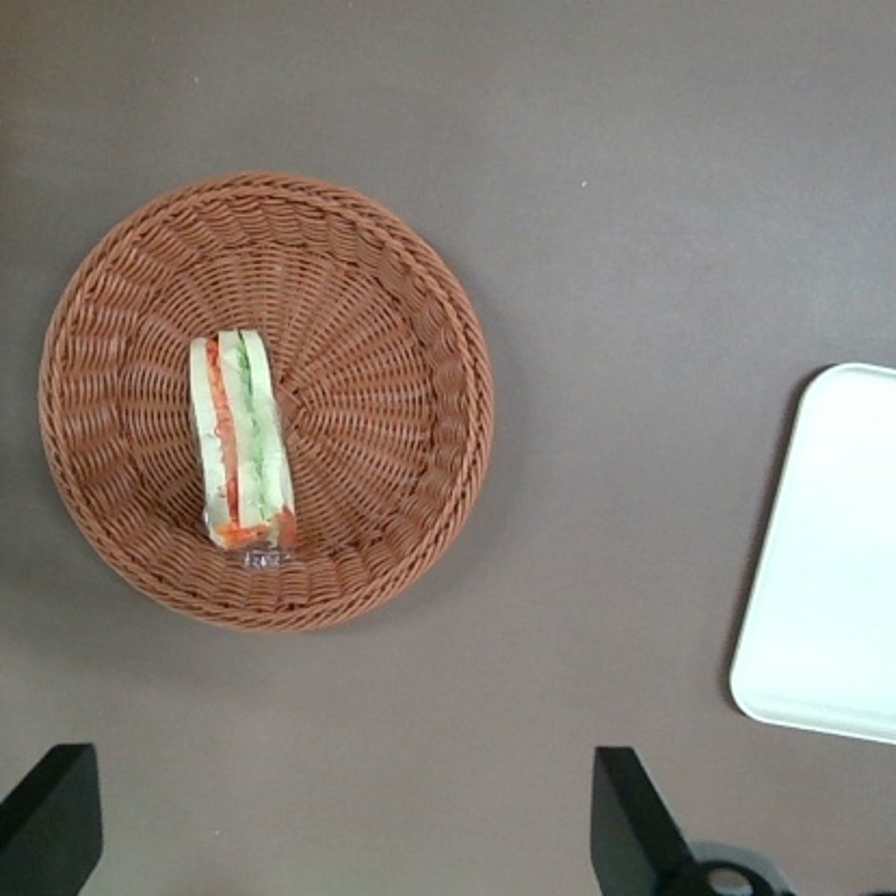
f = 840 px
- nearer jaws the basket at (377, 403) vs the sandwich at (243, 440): the sandwich
